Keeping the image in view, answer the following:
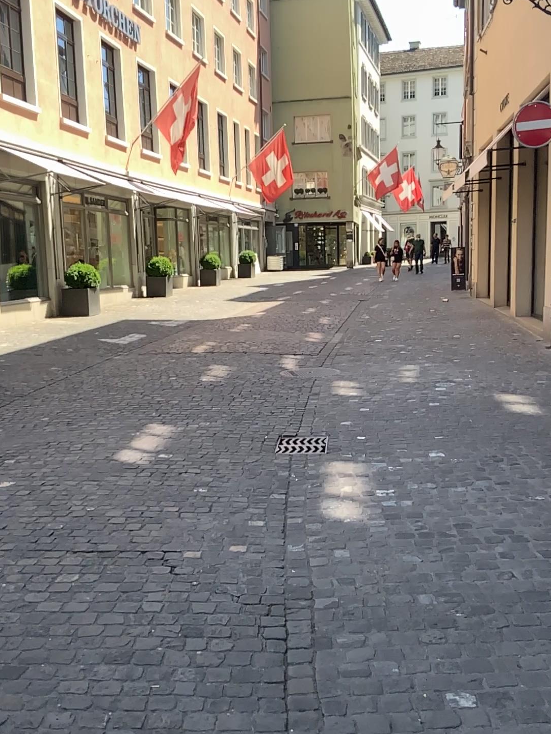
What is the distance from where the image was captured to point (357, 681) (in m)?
2.64

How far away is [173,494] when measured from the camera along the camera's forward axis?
15.5 feet

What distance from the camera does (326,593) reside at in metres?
3.32

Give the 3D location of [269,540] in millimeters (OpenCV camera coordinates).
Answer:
(-30, 846, 3967)

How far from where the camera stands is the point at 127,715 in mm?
2451

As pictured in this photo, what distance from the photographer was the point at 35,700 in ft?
8.31

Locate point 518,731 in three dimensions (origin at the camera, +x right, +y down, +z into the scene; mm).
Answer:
(693, 1043, 2320)

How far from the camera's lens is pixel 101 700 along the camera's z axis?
2.53m

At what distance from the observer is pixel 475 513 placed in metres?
4.20

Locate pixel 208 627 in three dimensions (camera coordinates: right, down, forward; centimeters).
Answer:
(-25, 97, 303)

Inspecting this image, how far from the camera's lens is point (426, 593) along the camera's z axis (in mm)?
3268

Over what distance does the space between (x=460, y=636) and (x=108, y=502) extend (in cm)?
231

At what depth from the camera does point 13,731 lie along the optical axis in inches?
93.4

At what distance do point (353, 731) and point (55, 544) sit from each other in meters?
2.00

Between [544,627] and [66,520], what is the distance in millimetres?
2440
